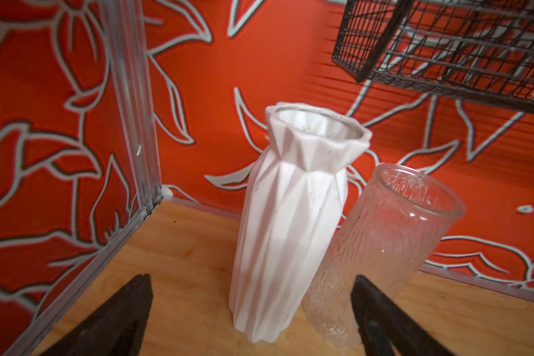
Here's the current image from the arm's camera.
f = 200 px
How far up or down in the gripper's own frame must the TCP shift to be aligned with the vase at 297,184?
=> Up by 0.9 in.
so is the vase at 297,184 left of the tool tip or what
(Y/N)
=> N
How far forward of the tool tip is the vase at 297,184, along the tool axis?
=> About 2.0 in.
